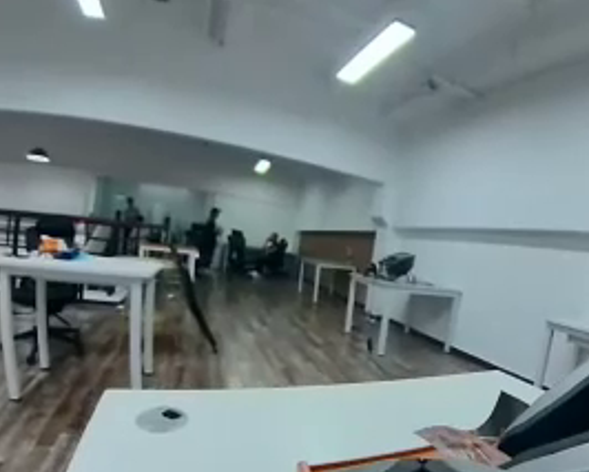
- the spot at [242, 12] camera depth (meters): 3.5
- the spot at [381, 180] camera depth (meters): 4.8
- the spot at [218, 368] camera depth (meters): 2.4
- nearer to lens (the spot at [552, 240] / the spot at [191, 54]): spot at [552, 240]
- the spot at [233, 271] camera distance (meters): 6.2
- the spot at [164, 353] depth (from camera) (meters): 2.6
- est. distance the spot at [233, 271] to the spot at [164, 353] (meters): 3.7
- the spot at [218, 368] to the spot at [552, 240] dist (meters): 2.9
